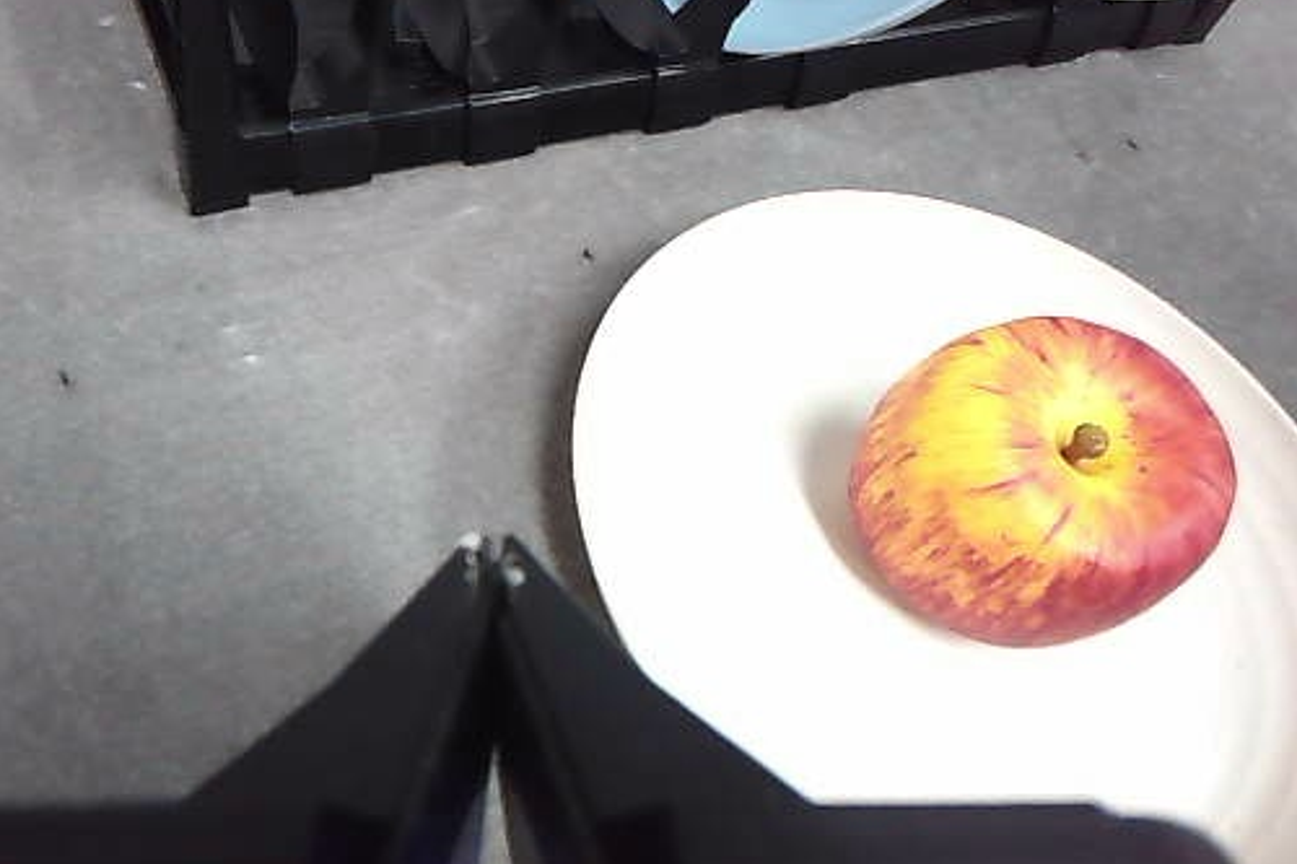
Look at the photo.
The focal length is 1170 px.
[request] From the camera's point of view, which is nearer: the plate @ [758, 468] or the apple @ [1044, 478]?
[reply] apple
[request] Determine the physical width of the apple @ [1044, 478]. Use centimeters. Digits only.
[reply] 8
